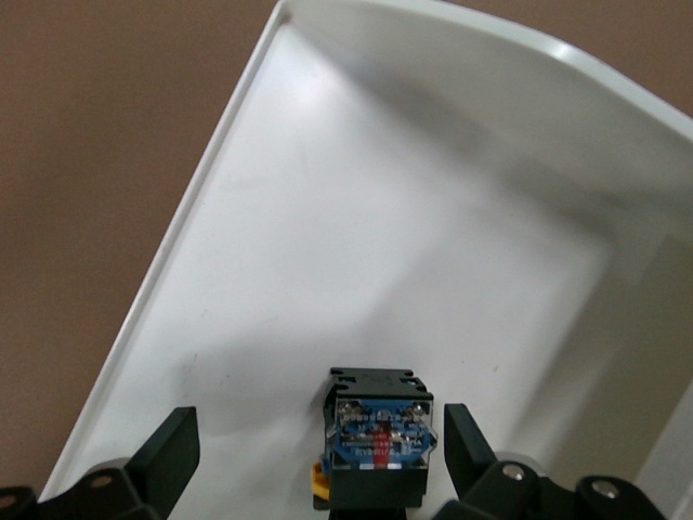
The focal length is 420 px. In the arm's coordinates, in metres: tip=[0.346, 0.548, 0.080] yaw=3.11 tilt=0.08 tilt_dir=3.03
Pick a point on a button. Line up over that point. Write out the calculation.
Button: pixel (381, 438)
Spot straight below the gripper: (321, 414)
Gap right in the image ≈ 0.020 m
Gap up in the image ≈ 0.005 m, after correcting for the viewing angle (in raw pixels, the point is below the landing spot)
Image right, in the arm's axes = (cos(yaw), sin(yaw)) = (cos(3.11), sin(3.11)) = (-1.000, 0.032)
Image up, in the arm's axes = (-sin(yaw), cos(yaw)) = (-0.032, -1.000)
Move = gap right × image right + gap up × image up = 0.020 × (-1.000, 0.032) + 0.005 × (-0.032, -1.000) = (-0.020, -0.004) m
Target = tip + move = (0.346, 0.548) + (-0.020, -0.004) = (0.326, 0.544) m
Distance to move = √((-0.020)² + (-0.004)²) = 0.02040 m
Already lined up (within 0.02 m)? 0.02040 ≥ 0.02, so no
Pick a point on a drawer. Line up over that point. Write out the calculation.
Drawer: pixel (357, 217)
Spot straight below the gripper: (321, 414)
Gap right in the image ≈ 0.015 m
Gap up in the image ≈ 0.076 m
Image right, in the arm's axes = (cos(yaw), sin(yaw)) = (cos(3.11), sin(3.11)) = (-1.000, 0.032)
Image up, in the arm's axes = (-sin(yaw), cos(yaw)) = (-0.032, -1.000)
Move = gap right × image right + gap up × image up = 0.015 × (-1.000, 0.032) + 0.076 × (-0.032, -1.000) = (-0.017, -0.076) m
Target = tip + move = (0.346, 0.548) + (-0.017, -0.076) = (0.329, 0.472) m
Distance to move = √((-0.017)² + (-0.076)²) = 0.078 m
Already lined up (within 0.02 m)? 0.078 ≥ 0.02, so no
